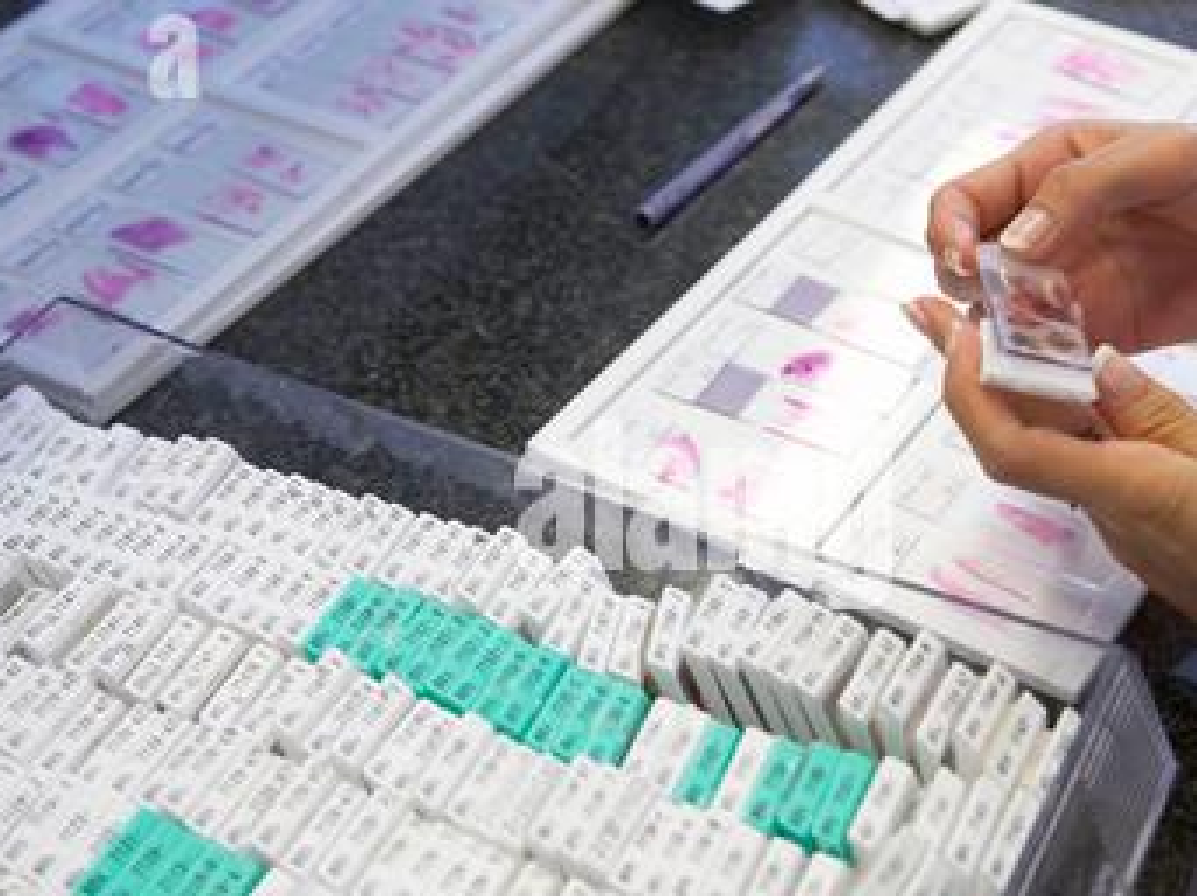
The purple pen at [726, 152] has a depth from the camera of 4 feet.
